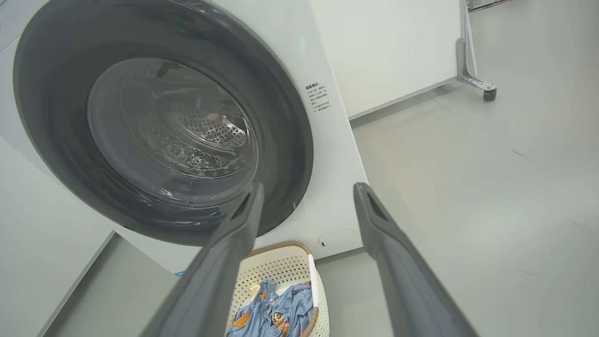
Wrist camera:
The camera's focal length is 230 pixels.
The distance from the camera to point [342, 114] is 39.1 cm.
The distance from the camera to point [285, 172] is 41.5 cm.
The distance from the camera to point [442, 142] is 85.6 cm.
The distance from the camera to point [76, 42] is 27.8 cm.
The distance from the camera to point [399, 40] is 92.4 cm.
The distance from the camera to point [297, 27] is 31.4 cm.
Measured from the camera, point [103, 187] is 44.6 cm away.
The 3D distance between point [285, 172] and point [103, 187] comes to 36.2 cm.
